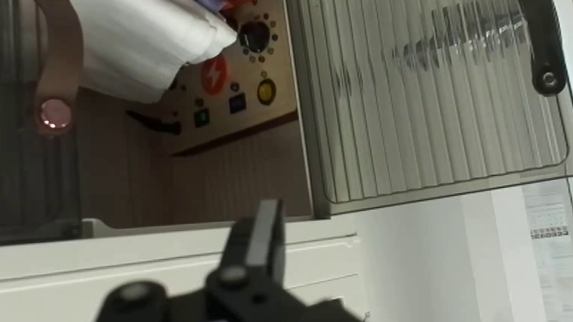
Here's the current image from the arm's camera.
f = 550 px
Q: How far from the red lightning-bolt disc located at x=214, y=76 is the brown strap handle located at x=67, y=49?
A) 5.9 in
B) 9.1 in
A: B
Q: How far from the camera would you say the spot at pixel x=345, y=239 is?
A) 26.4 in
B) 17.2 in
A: B
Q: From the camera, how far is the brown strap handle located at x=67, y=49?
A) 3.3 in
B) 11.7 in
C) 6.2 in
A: B
